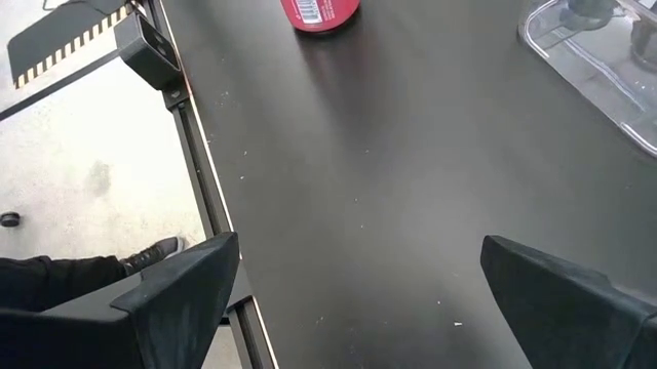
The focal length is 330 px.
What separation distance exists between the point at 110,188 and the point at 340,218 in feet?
5.13

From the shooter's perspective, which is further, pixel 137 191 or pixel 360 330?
pixel 137 191

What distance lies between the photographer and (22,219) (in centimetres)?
152.8

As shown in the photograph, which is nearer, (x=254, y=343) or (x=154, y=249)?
(x=254, y=343)

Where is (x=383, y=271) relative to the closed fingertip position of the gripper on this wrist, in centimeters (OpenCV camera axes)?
(2.3, 3.4, 9.6)

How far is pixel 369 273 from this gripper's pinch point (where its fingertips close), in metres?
0.10

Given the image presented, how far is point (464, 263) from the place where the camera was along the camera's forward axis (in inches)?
7.65

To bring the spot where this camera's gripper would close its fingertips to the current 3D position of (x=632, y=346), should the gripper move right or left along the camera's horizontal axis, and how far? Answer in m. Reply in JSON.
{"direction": "right", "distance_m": 0.044}

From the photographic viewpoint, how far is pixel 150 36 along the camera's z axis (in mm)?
288

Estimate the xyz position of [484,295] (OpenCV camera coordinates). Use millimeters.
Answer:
(87, 62, 186)

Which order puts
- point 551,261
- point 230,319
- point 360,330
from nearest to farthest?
1. point 551,261
2. point 360,330
3. point 230,319

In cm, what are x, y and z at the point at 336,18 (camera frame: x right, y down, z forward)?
(0.5, -13.9, 27.4)

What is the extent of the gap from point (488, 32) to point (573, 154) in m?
0.11

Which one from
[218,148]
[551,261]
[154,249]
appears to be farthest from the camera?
[154,249]

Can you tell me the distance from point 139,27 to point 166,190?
3.939ft

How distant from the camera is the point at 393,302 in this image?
19.7cm

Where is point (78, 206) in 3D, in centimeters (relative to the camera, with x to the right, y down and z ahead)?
(-111.7, 9.1, 145.9)

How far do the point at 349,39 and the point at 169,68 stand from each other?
0.533 feet

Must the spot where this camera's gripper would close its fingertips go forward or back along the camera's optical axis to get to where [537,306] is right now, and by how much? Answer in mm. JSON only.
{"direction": "back", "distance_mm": 28}

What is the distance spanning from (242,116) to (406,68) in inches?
5.42

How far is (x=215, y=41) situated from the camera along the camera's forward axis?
32.2 cm

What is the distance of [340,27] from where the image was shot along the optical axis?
287 millimetres

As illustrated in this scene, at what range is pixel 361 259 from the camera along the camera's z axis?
211mm

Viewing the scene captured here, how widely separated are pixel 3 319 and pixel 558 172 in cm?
23.9

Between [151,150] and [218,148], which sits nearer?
[218,148]

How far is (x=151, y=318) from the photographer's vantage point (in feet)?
0.21

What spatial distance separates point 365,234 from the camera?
0.710 ft
